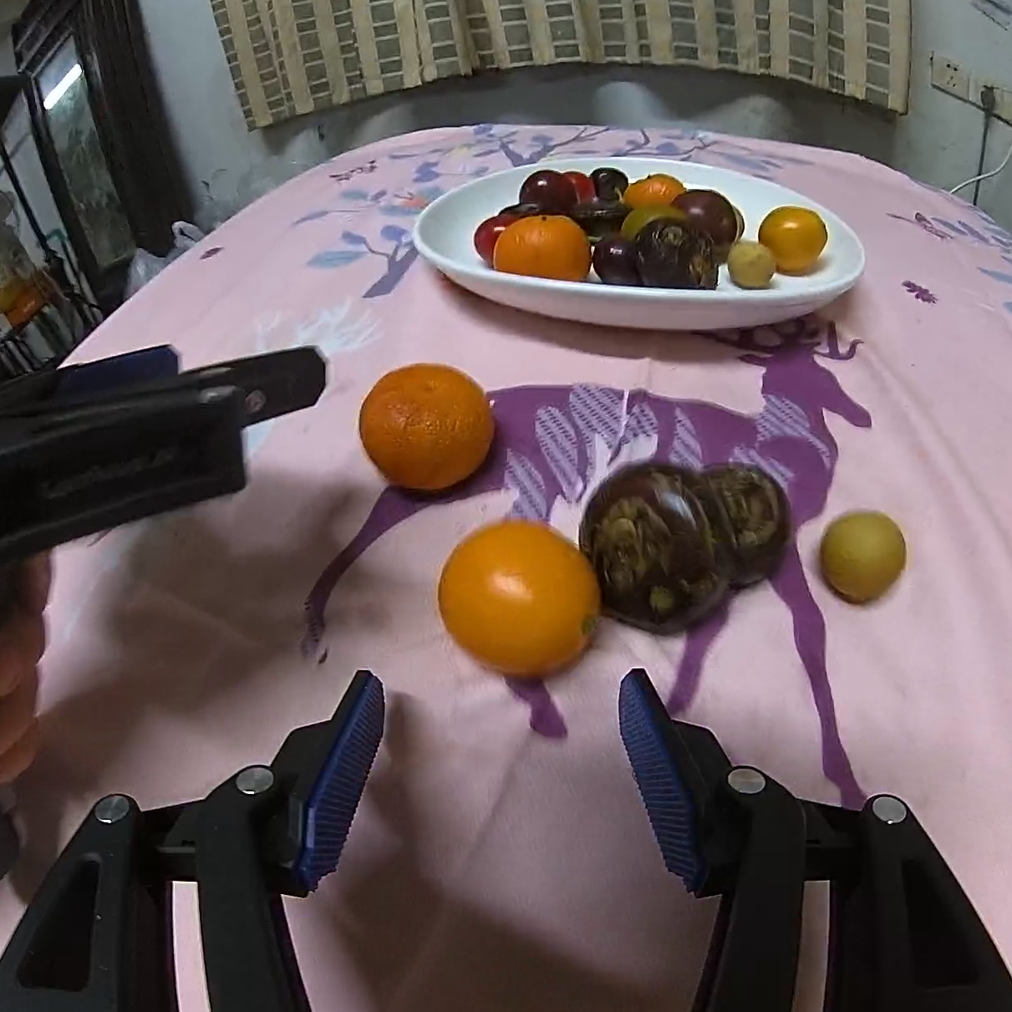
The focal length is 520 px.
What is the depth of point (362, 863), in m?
0.107
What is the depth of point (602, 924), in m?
0.092
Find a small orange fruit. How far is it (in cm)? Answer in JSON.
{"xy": [427, 428], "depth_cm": 15.0}
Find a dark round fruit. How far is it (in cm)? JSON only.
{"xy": [678, 255], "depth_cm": 17.8}
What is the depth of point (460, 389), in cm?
15.7
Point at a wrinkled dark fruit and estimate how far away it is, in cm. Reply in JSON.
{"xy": [608, 183], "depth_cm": 28.9}
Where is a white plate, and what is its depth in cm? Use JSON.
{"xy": [446, 225], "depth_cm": 26.7}
